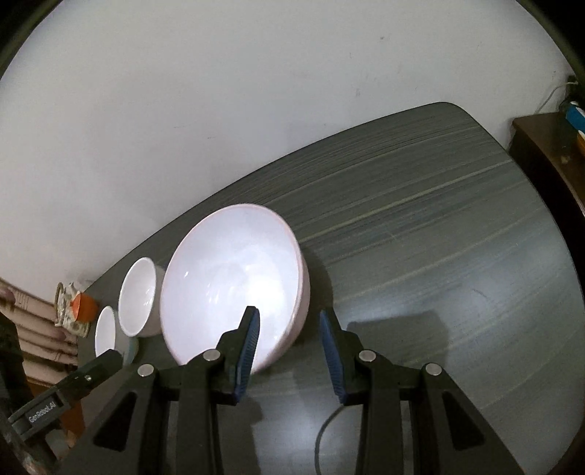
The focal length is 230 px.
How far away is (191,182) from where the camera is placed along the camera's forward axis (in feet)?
1.116

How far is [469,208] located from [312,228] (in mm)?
187

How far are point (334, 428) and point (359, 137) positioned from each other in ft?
1.179

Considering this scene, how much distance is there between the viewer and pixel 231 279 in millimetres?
210

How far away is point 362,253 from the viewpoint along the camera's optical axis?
0.221 m

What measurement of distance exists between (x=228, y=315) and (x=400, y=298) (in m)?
0.162

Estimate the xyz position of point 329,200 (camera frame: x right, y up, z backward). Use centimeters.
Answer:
(4.7, 6.2, -26.3)

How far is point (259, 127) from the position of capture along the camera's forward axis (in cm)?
28.4

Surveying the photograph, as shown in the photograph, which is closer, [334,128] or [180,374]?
[180,374]

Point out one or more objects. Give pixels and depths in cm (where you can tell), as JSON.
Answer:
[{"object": "pink bowl", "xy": [234, 285], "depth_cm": 20.8}, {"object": "patterned teapot", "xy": [68, 307]}, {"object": "brown side cabinet", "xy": [541, 146]}, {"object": "orange lidded cup", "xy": [86, 307]}]

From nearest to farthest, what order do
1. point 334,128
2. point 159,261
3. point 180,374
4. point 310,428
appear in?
point 180,374, point 310,428, point 334,128, point 159,261

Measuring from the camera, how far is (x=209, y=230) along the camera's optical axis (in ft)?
0.717

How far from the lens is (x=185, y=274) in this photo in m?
0.213

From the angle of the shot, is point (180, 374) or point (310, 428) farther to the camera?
point (310, 428)

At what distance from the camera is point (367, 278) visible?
0.210 meters

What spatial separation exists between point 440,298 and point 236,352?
0.604ft

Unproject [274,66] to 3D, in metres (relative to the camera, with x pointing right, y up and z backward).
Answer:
(-0.019, 0.231, -0.208)

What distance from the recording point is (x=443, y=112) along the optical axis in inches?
9.52
